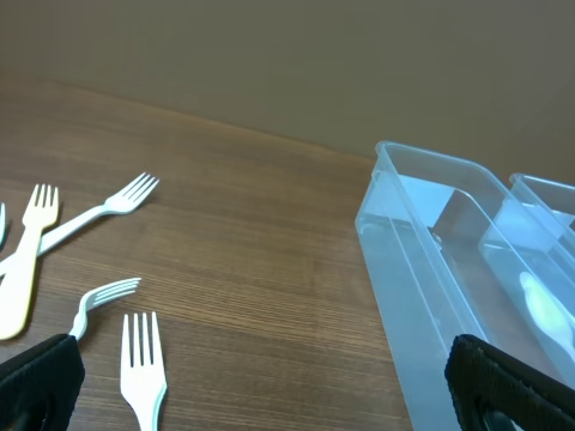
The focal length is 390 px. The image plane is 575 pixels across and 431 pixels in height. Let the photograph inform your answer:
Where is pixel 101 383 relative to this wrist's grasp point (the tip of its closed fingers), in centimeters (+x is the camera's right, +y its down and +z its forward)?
(-10.8, 6.8, 13.4)

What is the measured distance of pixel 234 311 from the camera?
0.304 m

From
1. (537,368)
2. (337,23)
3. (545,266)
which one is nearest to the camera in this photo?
(537,368)

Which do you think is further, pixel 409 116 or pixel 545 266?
pixel 409 116

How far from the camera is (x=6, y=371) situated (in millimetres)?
69

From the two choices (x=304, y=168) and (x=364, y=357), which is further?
(x=304, y=168)

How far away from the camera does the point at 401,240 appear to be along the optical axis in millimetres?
324

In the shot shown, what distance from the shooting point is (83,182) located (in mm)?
383

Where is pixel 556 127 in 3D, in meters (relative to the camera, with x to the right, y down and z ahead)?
(0.409, -0.134, 0.608)

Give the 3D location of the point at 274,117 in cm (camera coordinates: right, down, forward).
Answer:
(-2.0, -14.9, 59.7)

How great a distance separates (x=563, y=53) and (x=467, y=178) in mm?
279

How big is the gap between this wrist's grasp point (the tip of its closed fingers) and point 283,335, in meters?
0.212

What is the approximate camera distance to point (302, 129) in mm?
609

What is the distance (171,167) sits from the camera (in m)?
0.451

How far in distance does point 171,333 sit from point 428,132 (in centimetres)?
50.0

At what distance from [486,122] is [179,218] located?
48.9cm

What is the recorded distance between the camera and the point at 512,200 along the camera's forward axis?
41.6 cm

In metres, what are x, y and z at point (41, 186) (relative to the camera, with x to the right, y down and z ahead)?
(-0.237, -0.028, 0.361)

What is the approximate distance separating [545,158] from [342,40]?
385mm

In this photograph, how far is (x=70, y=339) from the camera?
8.9 centimetres

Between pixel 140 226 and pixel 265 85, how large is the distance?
312 millimetres

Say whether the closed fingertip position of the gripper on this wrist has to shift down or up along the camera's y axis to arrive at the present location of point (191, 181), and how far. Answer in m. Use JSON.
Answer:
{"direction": "up", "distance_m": 0.073}

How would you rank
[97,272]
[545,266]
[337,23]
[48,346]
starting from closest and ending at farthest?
[48,346] < [97,272] < [545,266] < [337,23]

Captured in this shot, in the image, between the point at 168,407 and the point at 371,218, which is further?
the point at 371,218

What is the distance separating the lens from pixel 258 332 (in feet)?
0.965

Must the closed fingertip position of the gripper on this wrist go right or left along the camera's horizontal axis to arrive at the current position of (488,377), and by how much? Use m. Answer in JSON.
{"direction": "right", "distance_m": 0.047}

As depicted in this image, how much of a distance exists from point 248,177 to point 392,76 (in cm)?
26.4
